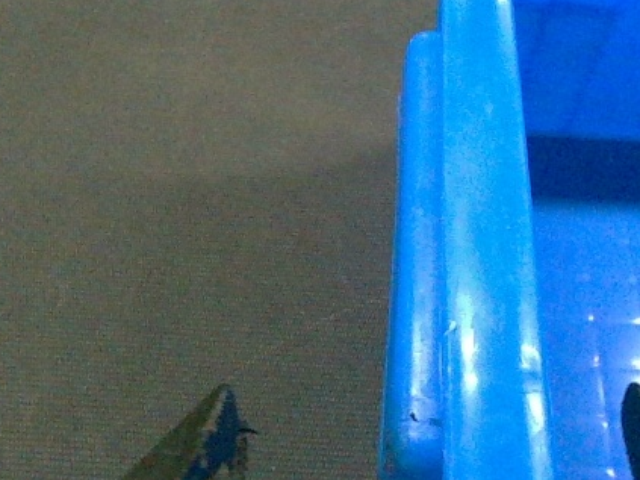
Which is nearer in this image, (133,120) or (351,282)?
(351,282)

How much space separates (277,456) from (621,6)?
23.4 cm

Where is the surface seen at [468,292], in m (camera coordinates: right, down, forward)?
(0.023, 0.008, 0.093)

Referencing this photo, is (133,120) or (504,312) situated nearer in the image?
(504,312)

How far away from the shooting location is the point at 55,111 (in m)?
0.370

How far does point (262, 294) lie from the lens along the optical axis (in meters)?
0.290

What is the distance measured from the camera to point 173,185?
13.07 inches

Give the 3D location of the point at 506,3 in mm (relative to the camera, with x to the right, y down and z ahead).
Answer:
(41, -52, 133)

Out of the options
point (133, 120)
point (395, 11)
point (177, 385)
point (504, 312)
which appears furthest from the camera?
point (395, 11)

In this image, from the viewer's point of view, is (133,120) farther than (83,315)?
Yes

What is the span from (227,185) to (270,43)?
0.120 m

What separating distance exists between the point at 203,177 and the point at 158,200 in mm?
26

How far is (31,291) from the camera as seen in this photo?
0.297m

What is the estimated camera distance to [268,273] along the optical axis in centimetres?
29.7

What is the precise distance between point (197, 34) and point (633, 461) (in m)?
0.377

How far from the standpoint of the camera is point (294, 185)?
12.92 inches

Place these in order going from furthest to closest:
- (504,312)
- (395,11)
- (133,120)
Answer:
(395,11) > (133,120) > (504,312)

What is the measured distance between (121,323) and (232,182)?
9.3 centimetres

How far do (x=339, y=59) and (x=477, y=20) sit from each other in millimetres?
268

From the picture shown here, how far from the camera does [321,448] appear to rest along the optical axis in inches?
9.69

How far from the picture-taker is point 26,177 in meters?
0.339

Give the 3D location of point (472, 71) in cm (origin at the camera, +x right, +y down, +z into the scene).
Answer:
(3.0, -3.3, 12.0)

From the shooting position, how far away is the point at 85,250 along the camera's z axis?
310 millimetres
